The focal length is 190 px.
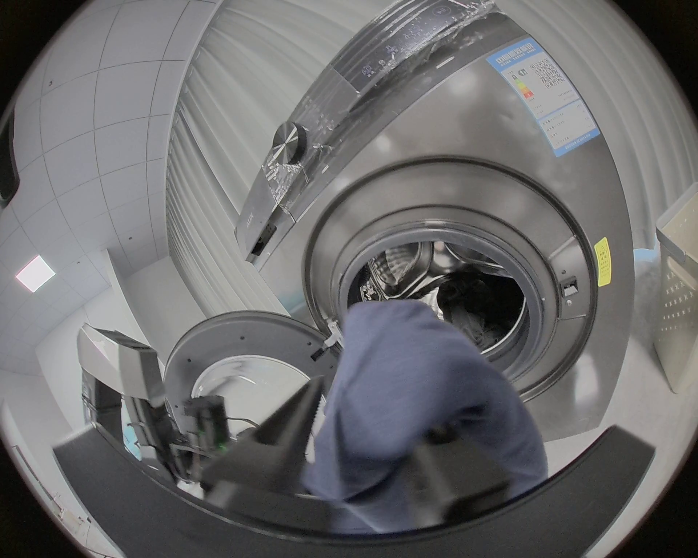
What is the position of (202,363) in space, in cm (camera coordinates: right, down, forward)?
(-28.6, 16.5, 29.0)

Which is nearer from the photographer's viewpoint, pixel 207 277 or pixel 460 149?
pixel 460 149

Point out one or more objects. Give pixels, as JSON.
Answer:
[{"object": "garment", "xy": [414, 384]}]

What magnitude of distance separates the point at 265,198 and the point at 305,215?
0.091 metres

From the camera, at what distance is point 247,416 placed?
11.34 inches

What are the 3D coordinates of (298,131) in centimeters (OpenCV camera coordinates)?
(-6.2, -18.2, 19.3)

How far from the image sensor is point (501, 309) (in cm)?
39.3

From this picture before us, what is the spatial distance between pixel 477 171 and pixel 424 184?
5.6 centimetres

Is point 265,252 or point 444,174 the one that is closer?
point 444,174

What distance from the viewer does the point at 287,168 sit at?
9.29 inches

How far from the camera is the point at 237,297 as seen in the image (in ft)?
5.924

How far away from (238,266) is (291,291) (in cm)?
138.4

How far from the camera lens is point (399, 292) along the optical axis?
0.618 m

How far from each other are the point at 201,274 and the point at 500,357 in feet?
10.106

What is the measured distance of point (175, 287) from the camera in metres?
3.092

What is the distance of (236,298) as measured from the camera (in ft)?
6.014

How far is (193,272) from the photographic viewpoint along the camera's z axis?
2.433 meters

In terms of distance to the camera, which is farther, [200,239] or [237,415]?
[200,239]
